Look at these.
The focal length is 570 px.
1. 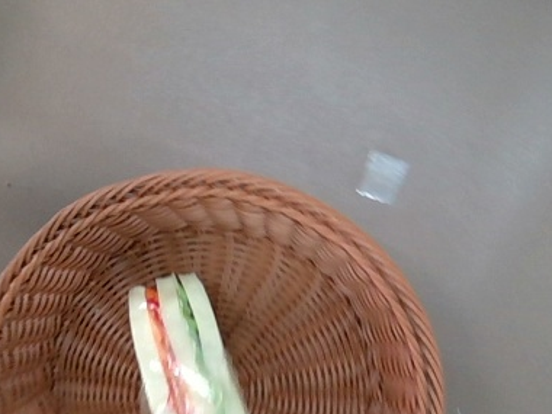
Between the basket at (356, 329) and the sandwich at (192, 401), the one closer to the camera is the sandwich.
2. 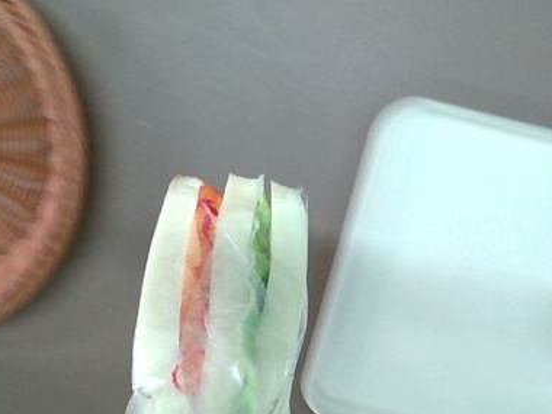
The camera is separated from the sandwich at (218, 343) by 5.6 inches.
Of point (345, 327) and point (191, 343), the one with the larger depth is point (345, 327).
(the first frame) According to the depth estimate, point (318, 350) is 14.9 inches from the camera.
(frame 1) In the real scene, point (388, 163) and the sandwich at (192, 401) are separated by 7.9 inches, point to point.
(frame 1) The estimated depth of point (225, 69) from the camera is 14.9 inches.
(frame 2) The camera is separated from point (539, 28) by 16.7 inches.
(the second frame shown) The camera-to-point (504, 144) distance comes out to 17.1 inches.
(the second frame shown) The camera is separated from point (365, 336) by 17.9 inches.
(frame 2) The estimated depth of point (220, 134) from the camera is 17.3 inches.
